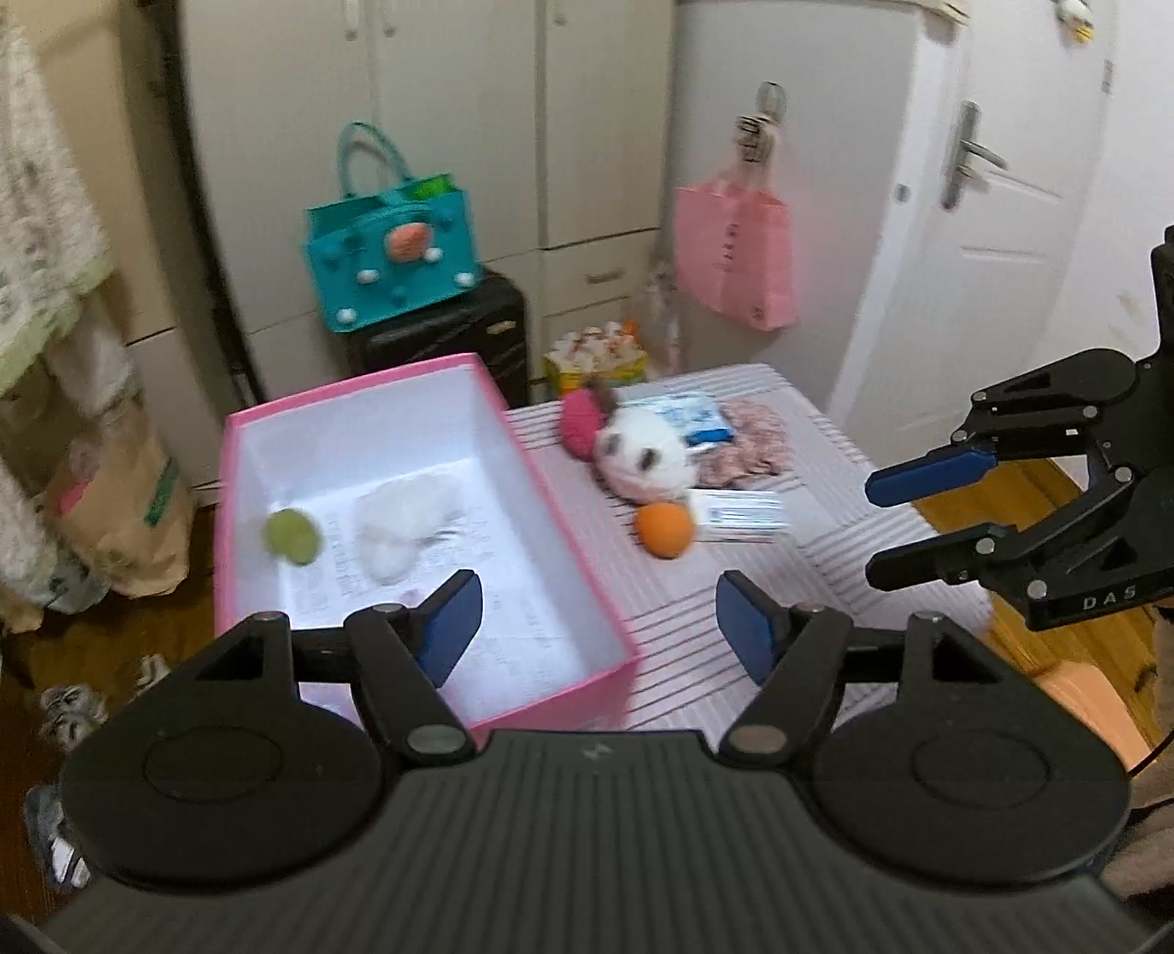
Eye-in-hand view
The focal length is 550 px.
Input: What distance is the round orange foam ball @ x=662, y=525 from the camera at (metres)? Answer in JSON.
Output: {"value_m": 0.407}
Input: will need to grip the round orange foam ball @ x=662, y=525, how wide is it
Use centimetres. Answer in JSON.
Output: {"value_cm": 4.5}
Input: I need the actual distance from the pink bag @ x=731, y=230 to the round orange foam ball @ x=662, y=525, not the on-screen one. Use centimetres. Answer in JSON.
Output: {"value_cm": 86.6}
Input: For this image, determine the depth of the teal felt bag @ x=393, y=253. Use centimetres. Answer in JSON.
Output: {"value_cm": 83.2}
